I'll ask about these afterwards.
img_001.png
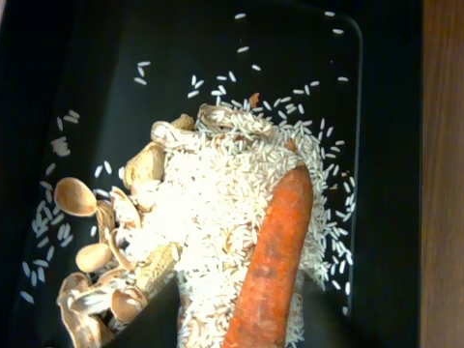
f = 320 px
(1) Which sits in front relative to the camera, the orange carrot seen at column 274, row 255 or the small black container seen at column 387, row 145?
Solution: The nearer one is the orange carrot.
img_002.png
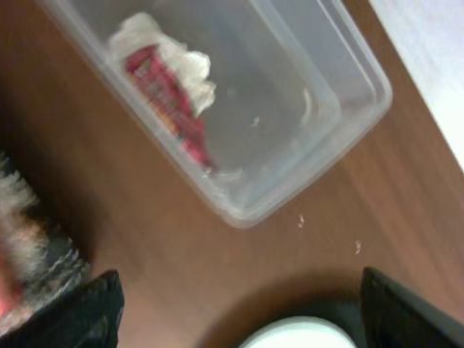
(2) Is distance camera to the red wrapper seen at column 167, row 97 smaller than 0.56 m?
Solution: Yep
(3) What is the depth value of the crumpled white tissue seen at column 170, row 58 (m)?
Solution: That's 0.328 m.
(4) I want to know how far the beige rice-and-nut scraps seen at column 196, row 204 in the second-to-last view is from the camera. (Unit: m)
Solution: Depth: 0.151 m.
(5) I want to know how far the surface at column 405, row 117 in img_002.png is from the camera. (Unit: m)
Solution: It's 0.411 m away.
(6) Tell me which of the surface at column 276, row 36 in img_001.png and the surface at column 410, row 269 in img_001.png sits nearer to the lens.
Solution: The surface at column 410, row 269 in img_001.png, it seems.
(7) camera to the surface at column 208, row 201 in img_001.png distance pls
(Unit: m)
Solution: 0.152 m or so.
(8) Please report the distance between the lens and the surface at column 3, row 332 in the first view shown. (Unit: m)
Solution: 0.138 m.
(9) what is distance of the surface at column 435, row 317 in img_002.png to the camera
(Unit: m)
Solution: It's about 0.062 m away.
